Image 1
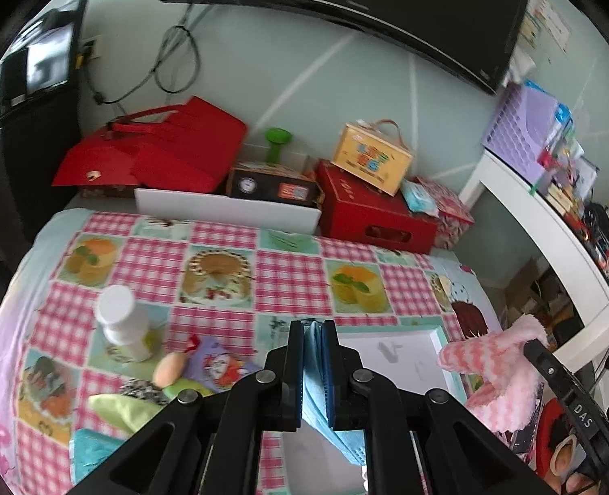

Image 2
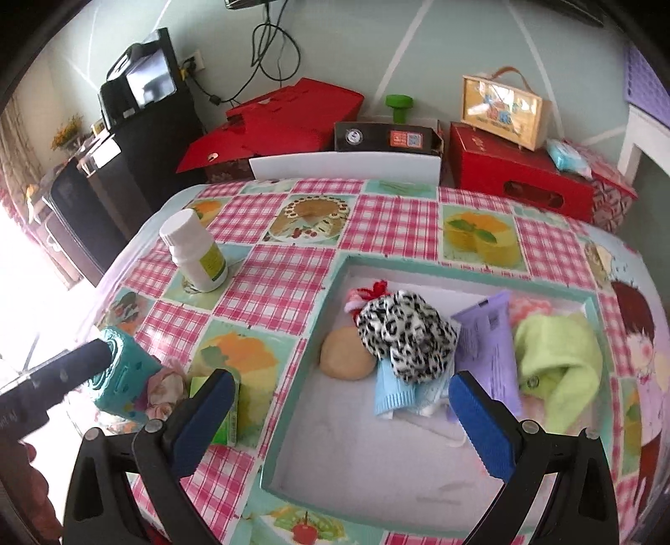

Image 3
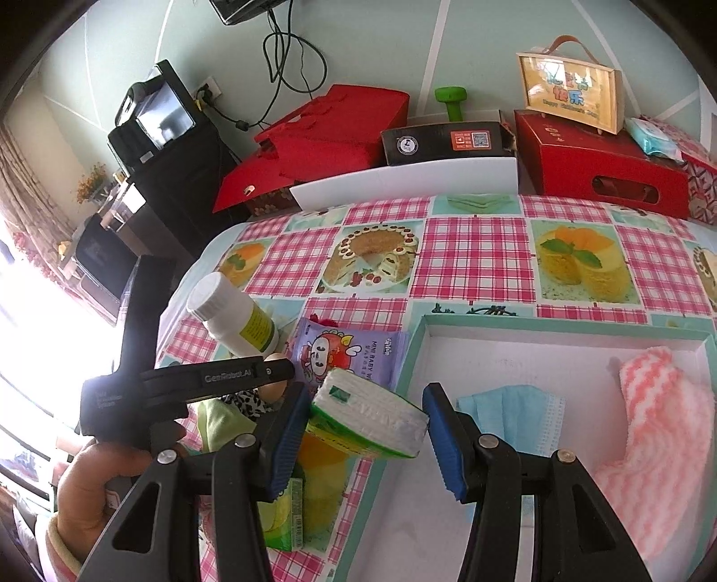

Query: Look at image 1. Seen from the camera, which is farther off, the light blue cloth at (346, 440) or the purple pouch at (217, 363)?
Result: the purple pouch
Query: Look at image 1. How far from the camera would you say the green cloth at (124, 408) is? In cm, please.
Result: 17.3 cm
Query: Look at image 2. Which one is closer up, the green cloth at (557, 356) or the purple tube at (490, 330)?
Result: the green cloth
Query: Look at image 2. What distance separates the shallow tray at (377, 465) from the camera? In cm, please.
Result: 16.7 cm
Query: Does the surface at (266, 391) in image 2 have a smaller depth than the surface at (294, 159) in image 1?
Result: yes
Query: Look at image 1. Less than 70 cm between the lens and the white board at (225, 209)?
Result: yes
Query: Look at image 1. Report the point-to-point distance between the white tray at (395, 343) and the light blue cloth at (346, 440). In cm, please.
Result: 30.3 cm
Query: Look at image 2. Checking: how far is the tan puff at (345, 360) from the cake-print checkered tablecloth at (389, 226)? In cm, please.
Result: 20.3 cm
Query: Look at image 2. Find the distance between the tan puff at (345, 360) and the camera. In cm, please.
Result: 20.9 cm
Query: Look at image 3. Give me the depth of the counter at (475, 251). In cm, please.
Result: 27.3 cm
